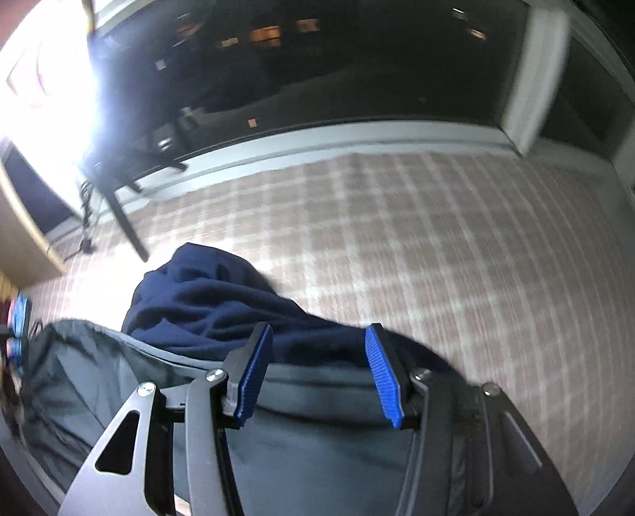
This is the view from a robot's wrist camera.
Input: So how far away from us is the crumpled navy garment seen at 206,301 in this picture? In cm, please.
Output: The crumpled navy garment seen at 206,301 sits about 16.0 cm away.
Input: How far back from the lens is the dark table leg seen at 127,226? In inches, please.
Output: It's 9.9 in away.
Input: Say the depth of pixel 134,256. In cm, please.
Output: Approximately 28.0 cm.
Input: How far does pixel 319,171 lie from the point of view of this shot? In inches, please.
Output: Close to 12.1 in.
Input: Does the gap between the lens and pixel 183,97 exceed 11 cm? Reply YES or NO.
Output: YES.
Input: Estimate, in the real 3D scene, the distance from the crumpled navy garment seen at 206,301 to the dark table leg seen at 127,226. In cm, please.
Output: I get 21.2 cm.
